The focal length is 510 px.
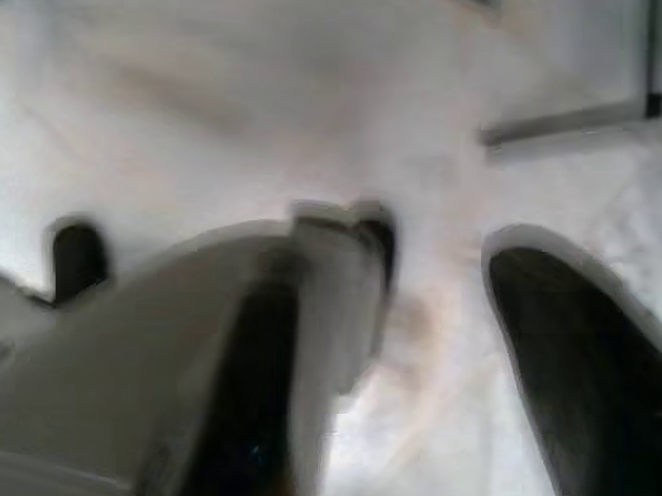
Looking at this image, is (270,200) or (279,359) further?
(270,200)

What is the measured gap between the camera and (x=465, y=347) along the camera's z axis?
0.61 metres

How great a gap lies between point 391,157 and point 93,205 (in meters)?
0.37

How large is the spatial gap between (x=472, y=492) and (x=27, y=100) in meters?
0.73

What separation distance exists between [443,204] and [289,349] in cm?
55.2

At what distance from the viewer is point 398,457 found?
0.64m

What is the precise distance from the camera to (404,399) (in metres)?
0.63

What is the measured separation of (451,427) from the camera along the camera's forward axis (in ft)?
2.05

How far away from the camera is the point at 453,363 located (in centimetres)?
61.6

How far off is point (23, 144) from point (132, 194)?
154 millimetres

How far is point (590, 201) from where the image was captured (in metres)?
0.59

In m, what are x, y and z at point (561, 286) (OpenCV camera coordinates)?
(0.035, 0.006, 0.077)

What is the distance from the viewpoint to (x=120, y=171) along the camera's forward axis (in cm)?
62.8

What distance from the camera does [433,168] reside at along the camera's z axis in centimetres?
59.5

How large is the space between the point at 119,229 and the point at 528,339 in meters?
0.63

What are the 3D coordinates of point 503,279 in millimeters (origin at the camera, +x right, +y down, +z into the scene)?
(32, 6, 93)

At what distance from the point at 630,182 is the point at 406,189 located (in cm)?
26.2

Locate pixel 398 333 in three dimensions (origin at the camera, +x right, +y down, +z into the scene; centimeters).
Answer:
(8.1, 10.2, 61.3)

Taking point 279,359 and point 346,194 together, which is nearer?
point 279,359

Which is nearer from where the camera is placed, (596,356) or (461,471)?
(596,356)

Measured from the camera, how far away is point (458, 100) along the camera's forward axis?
584 millimetres
